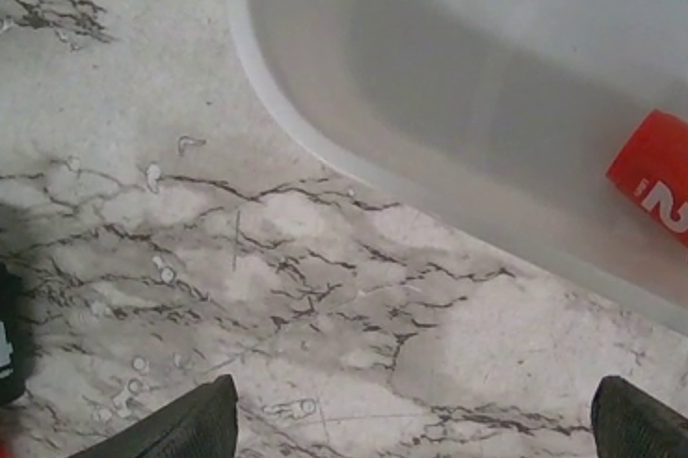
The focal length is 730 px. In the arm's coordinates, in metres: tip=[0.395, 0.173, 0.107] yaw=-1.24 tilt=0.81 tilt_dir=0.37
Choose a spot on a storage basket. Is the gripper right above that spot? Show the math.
Storage basket: at (385, 142)
Going straight down, the gripper lands at: (422, 348)
Offset right in the picture: about -0.011 m
Offset up in the picture: about 0.066 m
Picture right, in the arm's axes = (cos(yaw), sin(yaw)) = (cos(-1.24), sin(-1.24)) = (0.325, -0.946)
Picture up, in the arm's axes = (-sin(yaw), cos(yaw)) = (0.946, 0.325)
Move = offset right * picture right + offset up * picture up = -0.011 * (0.325, -0.946) + 0.066 * (0.946, 0.325) = (0.059, 0.032) m
Goal = tip + move = (0.395, 0.173) + (0.059, 0.032) = (0.454, 0.205) m
Distance to move = sqrt(0.059^2 + 0.032^2) = 0.067 m
Lined up (within 0.02 m)? 0.067 >= 0.02, so no
